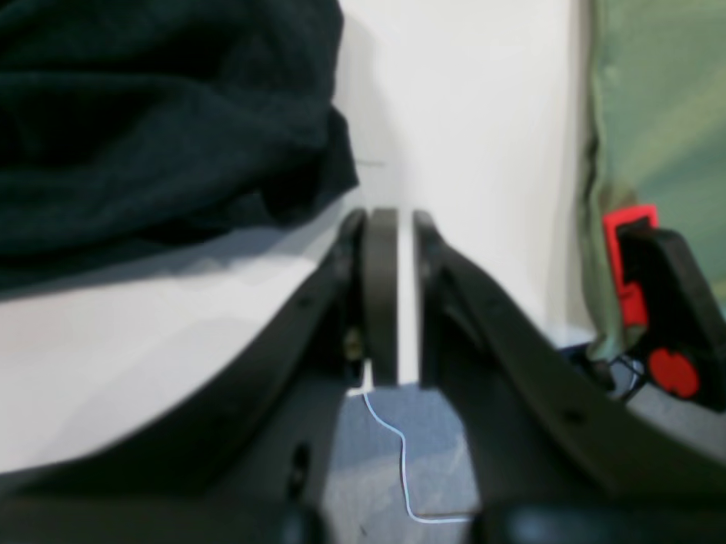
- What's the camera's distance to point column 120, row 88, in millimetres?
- 126 millimetres
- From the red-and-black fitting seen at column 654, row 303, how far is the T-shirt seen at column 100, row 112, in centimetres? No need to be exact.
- 22 centimetres
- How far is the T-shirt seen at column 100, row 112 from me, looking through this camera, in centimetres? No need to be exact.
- 13 centimetres
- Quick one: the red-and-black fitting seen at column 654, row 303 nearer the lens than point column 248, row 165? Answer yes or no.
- No
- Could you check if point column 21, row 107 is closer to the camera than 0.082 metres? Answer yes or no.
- No
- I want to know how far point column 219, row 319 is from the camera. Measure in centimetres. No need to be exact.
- 16 centimetres
